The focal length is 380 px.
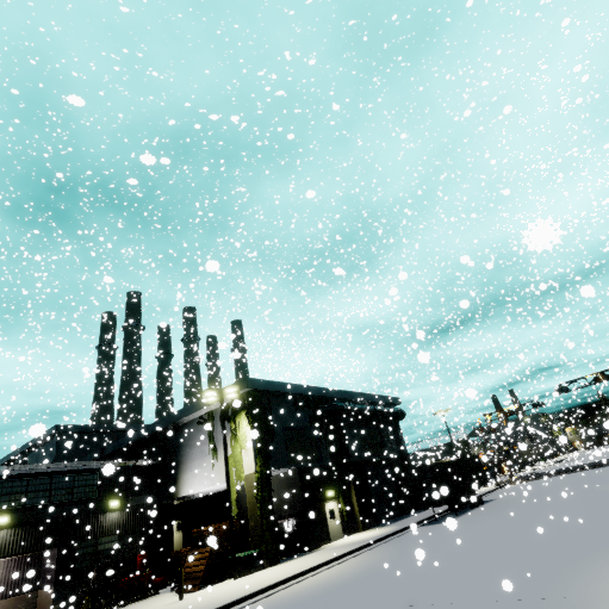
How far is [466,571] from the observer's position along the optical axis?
12.0 meters

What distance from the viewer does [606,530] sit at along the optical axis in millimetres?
12767

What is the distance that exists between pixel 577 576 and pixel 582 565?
980 millimetres

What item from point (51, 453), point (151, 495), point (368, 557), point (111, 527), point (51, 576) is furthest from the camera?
point (51, 453)

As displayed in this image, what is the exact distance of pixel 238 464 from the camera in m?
25.0

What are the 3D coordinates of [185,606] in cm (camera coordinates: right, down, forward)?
(-481, 1246, 1615)

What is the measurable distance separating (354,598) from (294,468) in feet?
48.5

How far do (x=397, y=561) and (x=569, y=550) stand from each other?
278 inches

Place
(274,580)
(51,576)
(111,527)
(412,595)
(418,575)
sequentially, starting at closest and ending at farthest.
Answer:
(412,595) → (418,575) → (274,580) → (51,576) → (111,527)

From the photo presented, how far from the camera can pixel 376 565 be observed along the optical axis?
54.0 feet

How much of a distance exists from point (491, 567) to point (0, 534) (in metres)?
24.4

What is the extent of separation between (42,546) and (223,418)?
466 inches

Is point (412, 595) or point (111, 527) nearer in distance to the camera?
point (412, 595)

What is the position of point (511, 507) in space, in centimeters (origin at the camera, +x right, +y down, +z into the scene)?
(1381, 1357, 2476)

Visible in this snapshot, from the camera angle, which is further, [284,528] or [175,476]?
[175,476]

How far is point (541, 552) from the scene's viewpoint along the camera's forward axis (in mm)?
12085

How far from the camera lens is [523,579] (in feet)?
32.4

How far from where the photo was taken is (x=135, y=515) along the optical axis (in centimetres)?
2665

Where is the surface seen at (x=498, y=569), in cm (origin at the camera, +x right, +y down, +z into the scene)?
(594, 810, 1141)

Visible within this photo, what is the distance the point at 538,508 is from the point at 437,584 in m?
14.3

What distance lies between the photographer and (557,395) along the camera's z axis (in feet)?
33.9

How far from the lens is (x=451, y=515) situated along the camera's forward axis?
2823 centimetres

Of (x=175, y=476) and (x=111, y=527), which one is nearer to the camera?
(x=111, y=527)
